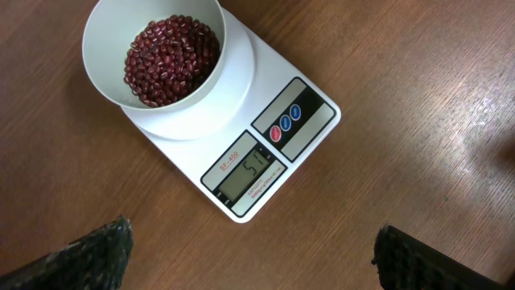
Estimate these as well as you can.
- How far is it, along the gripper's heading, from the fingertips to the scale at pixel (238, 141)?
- About 16.0 cm along the axis.
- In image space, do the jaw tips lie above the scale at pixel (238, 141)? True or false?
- False.
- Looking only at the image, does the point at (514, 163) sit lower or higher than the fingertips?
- In the image, the point at (514, 163) appears higher than the fingertips.
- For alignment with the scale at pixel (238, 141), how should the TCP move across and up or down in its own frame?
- The gripper should go 1.9 cm left and 3.6 cm down.
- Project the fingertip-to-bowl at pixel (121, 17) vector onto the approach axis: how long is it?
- 17.5 cm more.
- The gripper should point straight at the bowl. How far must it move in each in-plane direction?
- It needs 11.6 cm left and 7.3 cm up.
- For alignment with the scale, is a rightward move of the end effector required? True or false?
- False
